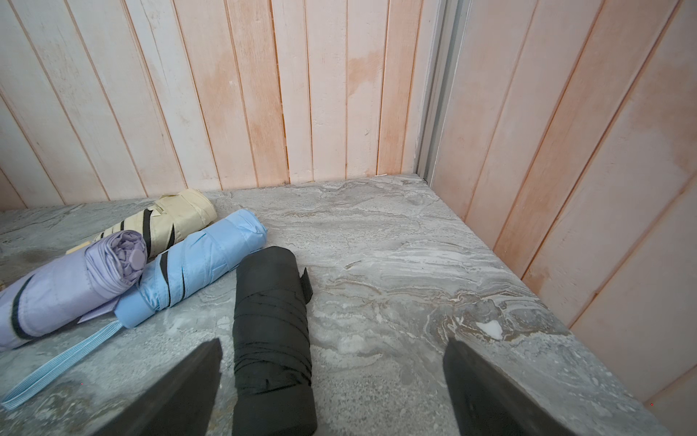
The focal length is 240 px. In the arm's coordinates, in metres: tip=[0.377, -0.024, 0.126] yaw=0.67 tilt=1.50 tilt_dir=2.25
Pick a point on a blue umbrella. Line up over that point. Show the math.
Blue umbrella: pixel (200, 263)
Going straight down, the gripper lands: below the picture
Offset right in the picture ≈ -0.145 m
Offset up in the picture ≈ 0.136 m
Picture right, in the arm's axes = (cos(yaw), sin(yaw)) = (cos(0.67), sin(0.67)) = (0.784, 0.621)
Picture up, in the arm's axes = (-sin(yaw), cos(yaw)) = (-0.621, 0.784)
Move = offset right × picture right + offset up × picture up = -0.145 × (0.784, 0.621) + 0.136 × (-0.621, 0.784) = (-0.198, 0.017) m
New position = tip + move = (0.377, -0.024) + (-0.198, 0.017) = (0.179, -0.007) m
Length of the move = √((-0.198)² + 0.017²) = 0.199 m
Lined up before moving (within 0.02 m)? 0.199 ≥ 0.02, so no
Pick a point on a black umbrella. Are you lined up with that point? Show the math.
Black umbrella: pixel (272, 339)
Going straight down, the gripper lands: below the picture
Offset right in the picture ≈ -0.053 m
Offset up in the picture ≈ 0.061 m
Picture right, in the arm's axes = (cos(yaw), sin(yaw)) = (cos(0.67), sin(0.67)) = (0.784, 0.621)
Picture up, in the arm's axes = (-sin(yaw), cos(yaw)) = (-0.621, 0.784)
Move = offset right × picture right + offset up × picture up = -0.053 × (0.784, 0.621) + 0.061 × (-0.621, 0.784) = (-0.079, 0.015) m
New position = tip + move = (0.377, -0.024) + (-0.079, 0.015) = (0.298, -0.009) m
Length of the move = √((-0.079)² + 0.015²) = 0.080 m
Lined up (within 0.02 m)? 0.080 ≥ 0.02, so no
